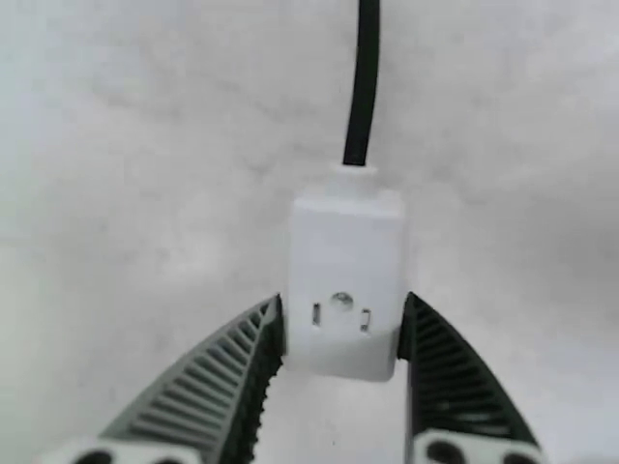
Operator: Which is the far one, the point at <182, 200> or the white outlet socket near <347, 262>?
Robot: the point at <182, 200>
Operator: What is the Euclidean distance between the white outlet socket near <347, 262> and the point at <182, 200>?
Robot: 7.1 cm
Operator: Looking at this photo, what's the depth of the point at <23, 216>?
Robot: 15.7 cm
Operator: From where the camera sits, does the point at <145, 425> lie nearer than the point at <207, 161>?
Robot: yep
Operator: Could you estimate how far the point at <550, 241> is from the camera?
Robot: 14.8 cm
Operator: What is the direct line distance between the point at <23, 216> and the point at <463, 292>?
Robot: 16.0 cm
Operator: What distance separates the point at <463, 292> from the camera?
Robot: 15.7 cm
